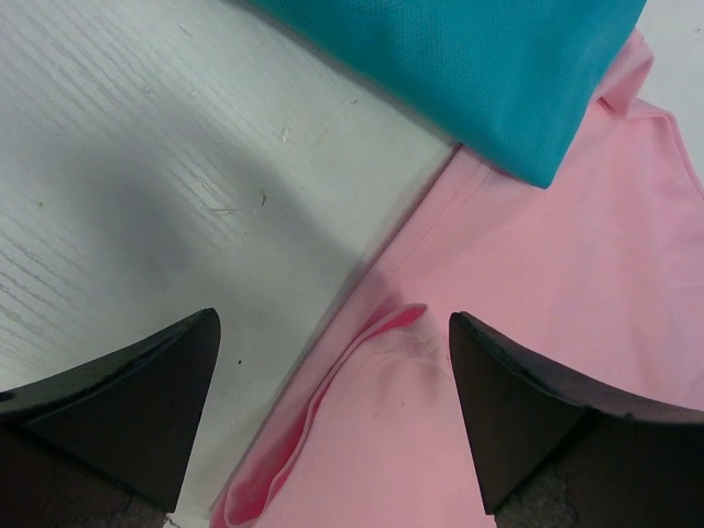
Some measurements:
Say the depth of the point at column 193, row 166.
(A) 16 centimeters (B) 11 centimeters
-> (A) 16 centimeters
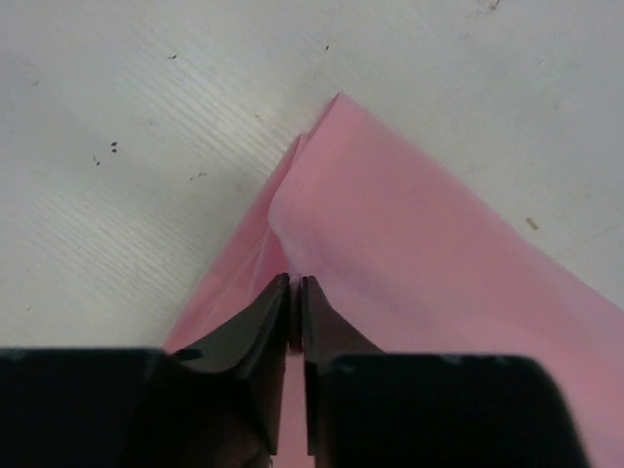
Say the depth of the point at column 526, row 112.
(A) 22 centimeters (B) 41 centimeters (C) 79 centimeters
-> (A) 22 centimeters
